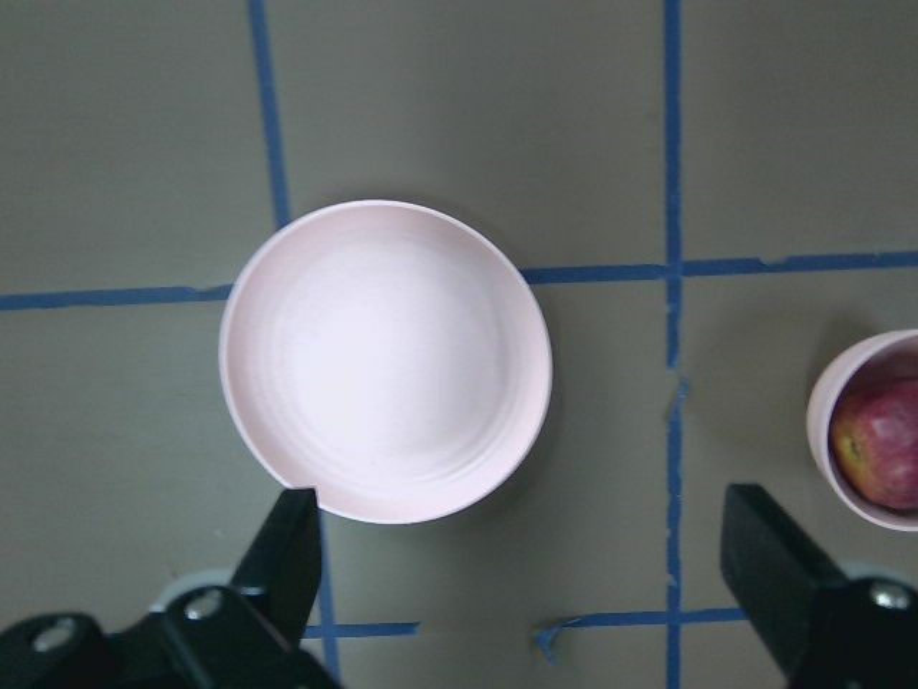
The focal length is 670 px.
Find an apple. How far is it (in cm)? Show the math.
Position in the image: (875, 416)
Edge pixels: (873, 385), (873, 501)
Span in pixels = 501 − 385 = 116 px
Real span ≈ 6.8 cm
Distance = focal length × real span ÷ span in pixels = 670 × 6.8 ÷ 116 = 39.3 cm
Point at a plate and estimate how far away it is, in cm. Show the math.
Position in the image: (387, 348)
Edge pixels: (220, 362), (551, 362)
Span in pixels = 551 − 220 = 331 px
Real span ≈ 19.8 cm
Distance = focal length × real span ÷ span in pixels = 670 × 19.8 ÷ 331 = 40.1 cm
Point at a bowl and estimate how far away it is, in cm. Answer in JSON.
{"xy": [875, 350], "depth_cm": 38.0}
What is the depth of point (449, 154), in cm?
40.4
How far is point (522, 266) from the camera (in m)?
0.417
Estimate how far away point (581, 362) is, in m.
0.428
